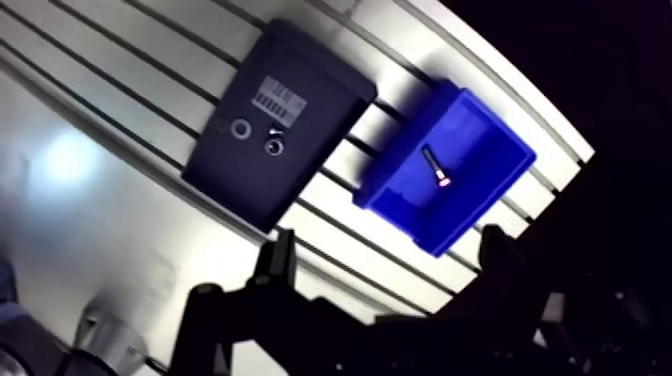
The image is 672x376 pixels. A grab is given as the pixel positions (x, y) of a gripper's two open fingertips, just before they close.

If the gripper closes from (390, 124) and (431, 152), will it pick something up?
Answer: Yes

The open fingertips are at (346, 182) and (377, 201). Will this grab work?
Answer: No

